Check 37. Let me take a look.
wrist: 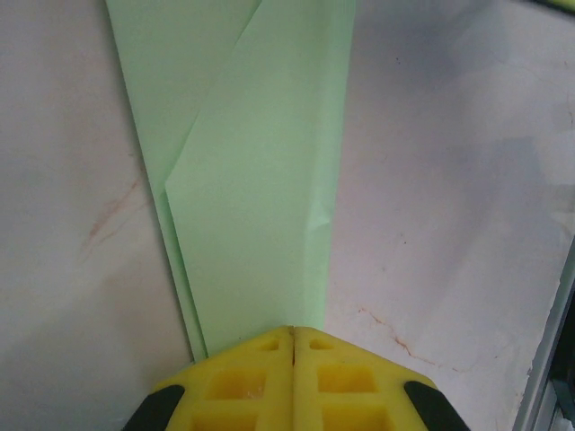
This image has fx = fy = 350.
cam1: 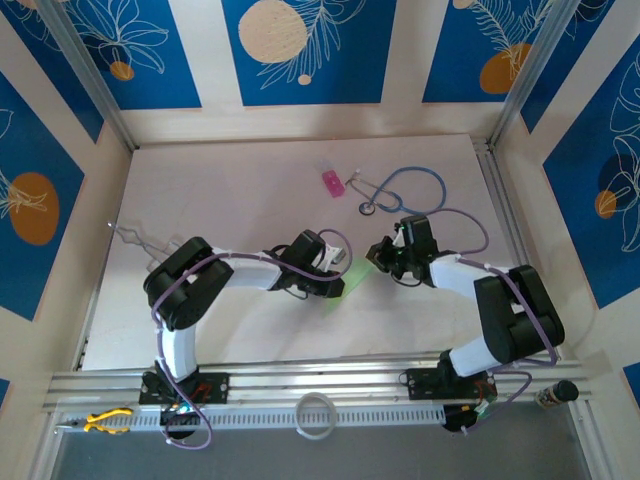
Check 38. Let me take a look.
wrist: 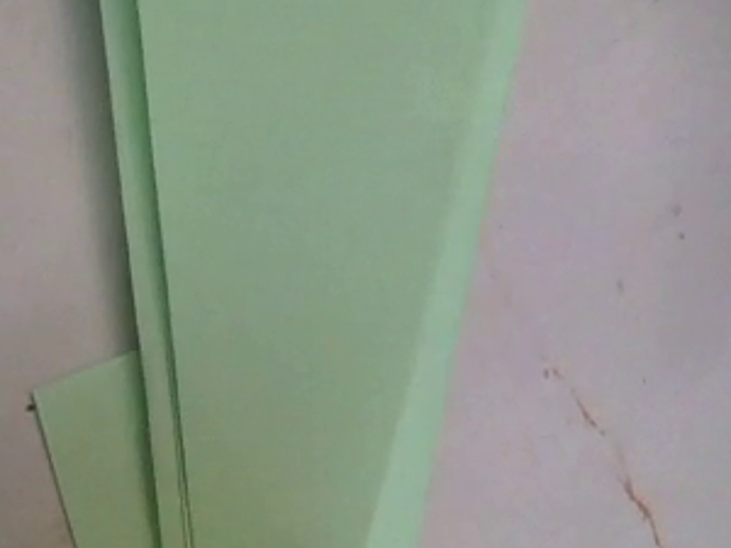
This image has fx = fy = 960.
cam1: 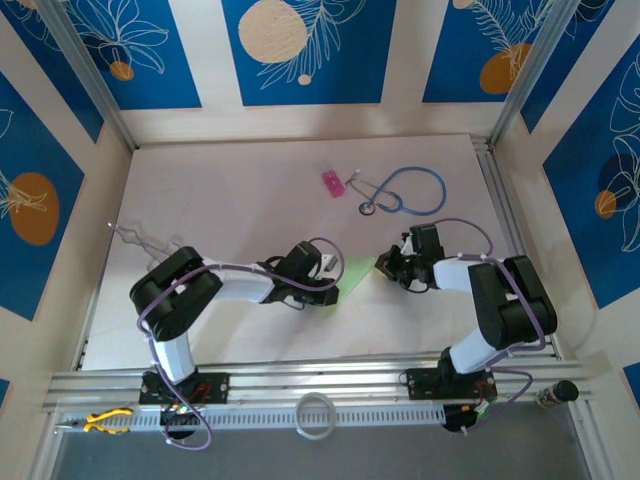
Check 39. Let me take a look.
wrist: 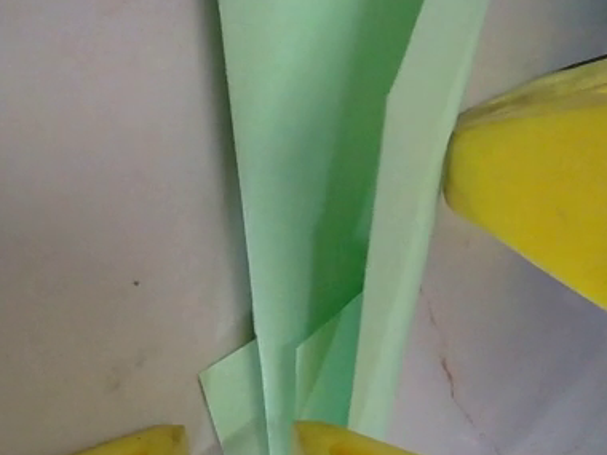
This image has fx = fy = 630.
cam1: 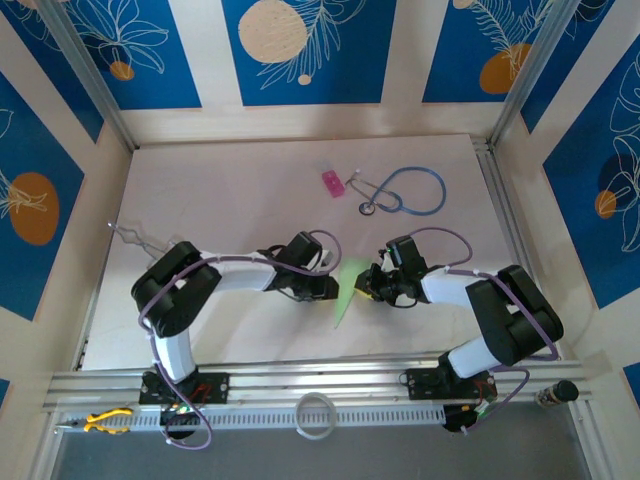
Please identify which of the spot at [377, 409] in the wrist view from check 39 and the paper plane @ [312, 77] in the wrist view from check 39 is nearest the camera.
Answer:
the paper plane @ [312, 77] in the wrist view from check 39
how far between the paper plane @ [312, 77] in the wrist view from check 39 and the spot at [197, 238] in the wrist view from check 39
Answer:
approx. 2.9 cm
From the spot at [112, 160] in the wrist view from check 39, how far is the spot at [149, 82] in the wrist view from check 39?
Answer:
approx. 1.0 cm
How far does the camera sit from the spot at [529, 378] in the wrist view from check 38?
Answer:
approx. 11.5 cm
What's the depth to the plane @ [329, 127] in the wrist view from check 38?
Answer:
approx. 9.2 cm
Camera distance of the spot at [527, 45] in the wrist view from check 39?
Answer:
approx. 13.3 cm
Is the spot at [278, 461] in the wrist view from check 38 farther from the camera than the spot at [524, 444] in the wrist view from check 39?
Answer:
nope
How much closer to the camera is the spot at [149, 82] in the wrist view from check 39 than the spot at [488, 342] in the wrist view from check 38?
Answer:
3.7 cm
